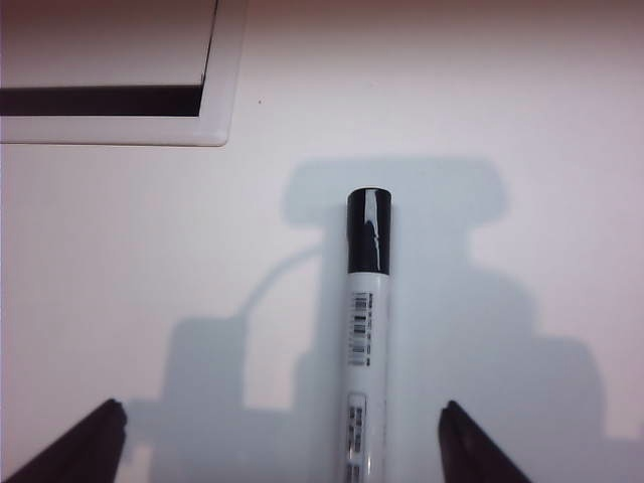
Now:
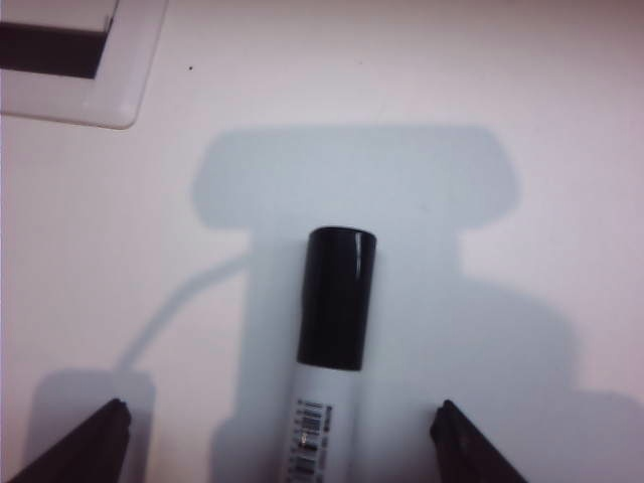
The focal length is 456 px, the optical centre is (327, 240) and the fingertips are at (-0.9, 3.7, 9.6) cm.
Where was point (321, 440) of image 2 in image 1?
[367, 313]
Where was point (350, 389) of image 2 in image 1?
[383, 285]
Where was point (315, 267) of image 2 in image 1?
[354, 214]
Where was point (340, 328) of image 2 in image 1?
[373, 249]
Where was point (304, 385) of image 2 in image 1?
[354, 285]
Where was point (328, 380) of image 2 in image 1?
[368, 280]
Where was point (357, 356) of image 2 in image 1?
[386, 266]
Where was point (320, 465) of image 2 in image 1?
[368, 327]
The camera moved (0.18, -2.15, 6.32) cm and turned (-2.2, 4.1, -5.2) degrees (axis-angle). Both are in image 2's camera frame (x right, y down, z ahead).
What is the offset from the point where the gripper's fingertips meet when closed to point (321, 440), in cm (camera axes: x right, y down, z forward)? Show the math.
Same point in image 1: (367, 313)
Lens distortion: small
Without the rotation = (367, 313) rotated by (2.2, -4.1, 5.2) degrees = (328, 297)
Parallax in y = 297 - 440 = -143 px
Pixels from centre = 297 - 240 = 57 px
Depth = (focal length · move down - pixels from centre · move ahead) / parallax = (456 · (-2.15) - 57 · 6.32) / (-143) = (-980.4 - 360.24) / (-143) = -1340.64 / (-143) = 9.4 cm
Right of the camera = (x - centre x) · depth / focal length = (321 - 327) · 9.4 / 456 = -0.1 cm
Down from the camera = (y - centre y) · depth / focal length = (440 - 240) · 9.4 / 456 = 4.1 cm
Offset = (right, down, depth) - fingertips = (-0.1, 4.1, 9.4) - (-0.9, 3.7, 9.6) = (0.8, 0.4, -0.2) cm
Between the fingers? yes
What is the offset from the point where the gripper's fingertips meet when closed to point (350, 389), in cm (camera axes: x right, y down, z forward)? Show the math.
Same point in image 1: (383, 285)
Lens distortion: small
Without the rotation = (383, 285) rotated by (2.2, -4.1, 5.2) degrees = (347, 271)
Parallax in y = 271 - 389 = -118 px
Pixels from centre = 271 - 240 = 31 px
Depth = (focal length · move down - pixels from centre · move ahead) / parallax = (456 · (-2.15) - 31 · 6.32) / (-118) = (-980.4 - 195.92) / (-118) = -1176.32 / (-118) = 10.0 cm
Right of the camera = (x - centre x) · depth / focal length = (350 - 327) · 10.0 / 456 = 0.5 cm
Down from the camera = (y - centre y) · depth / focal length = (389 - 240) · 10.0 / 456 = 3.3 cm
Offset = (right, down, depth) - fingertips = (0.5, 3.3, 10.0) - (-0.9, 3.7, 9.6) = (1.4, -0.4, 0.4) cm
Between the fingers? maybe
